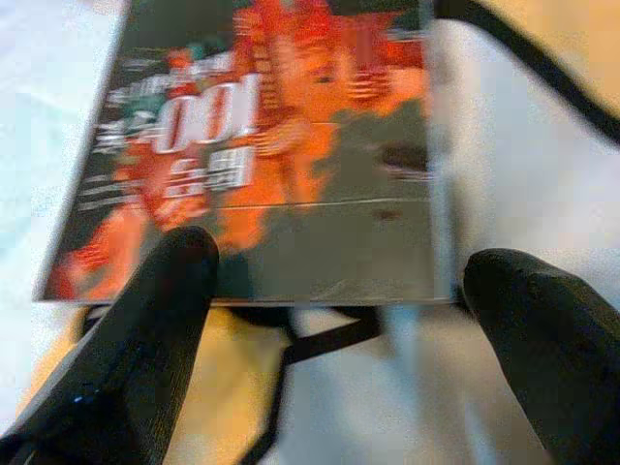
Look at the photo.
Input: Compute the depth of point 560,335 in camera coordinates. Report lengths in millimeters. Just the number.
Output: 67
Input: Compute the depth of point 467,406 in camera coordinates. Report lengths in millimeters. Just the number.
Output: 99
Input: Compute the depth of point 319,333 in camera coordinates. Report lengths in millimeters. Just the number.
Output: 115
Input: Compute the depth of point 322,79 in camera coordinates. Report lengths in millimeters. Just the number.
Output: 123
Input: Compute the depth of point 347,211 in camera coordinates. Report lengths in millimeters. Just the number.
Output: 106
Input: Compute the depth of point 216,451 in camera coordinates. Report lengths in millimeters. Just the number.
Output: 108
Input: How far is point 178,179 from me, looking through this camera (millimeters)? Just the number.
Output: 126
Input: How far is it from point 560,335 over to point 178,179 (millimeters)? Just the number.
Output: 109
